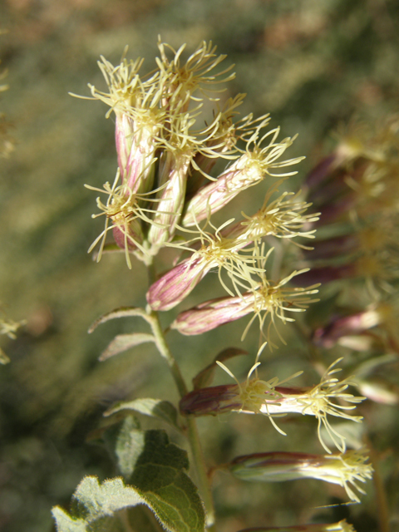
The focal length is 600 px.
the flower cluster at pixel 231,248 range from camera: 0.05 m
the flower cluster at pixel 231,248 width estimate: 0.03 m
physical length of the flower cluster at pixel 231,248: 0.05 m
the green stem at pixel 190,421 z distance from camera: 0.06 m
